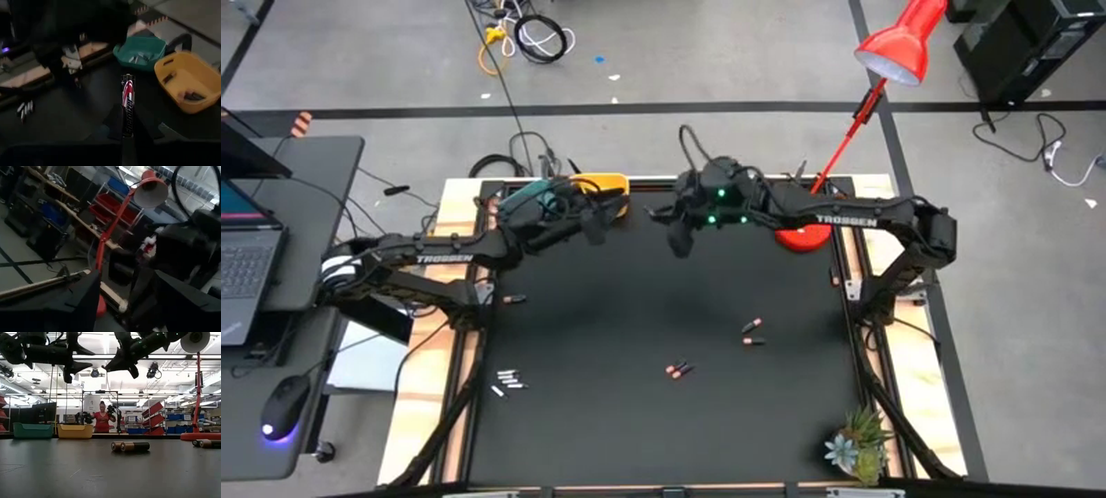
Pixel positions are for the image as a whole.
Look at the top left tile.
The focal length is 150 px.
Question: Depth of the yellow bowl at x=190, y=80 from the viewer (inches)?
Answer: Around 15.5 inches.

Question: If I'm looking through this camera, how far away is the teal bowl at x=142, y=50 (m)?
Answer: Somewhere near 0.530 meters.

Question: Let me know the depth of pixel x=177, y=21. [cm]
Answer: Maybe 215.6 centimeters.

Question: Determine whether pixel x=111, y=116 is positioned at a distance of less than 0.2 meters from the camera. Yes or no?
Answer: yes

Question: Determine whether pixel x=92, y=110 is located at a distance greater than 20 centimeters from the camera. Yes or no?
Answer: yes

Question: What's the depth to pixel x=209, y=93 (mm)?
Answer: 351 millimeters.

